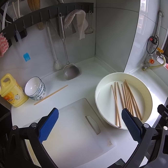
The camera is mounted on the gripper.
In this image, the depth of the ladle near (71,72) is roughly 45.7cm.
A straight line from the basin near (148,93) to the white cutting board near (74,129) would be 40.2cm long.
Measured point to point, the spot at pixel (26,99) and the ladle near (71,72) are 34.7cm apart.
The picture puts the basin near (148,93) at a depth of 30.7cm.
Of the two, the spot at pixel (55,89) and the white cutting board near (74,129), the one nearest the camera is the white cutting board near (74,129).
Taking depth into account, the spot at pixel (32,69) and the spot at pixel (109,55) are 47.2cm apart.
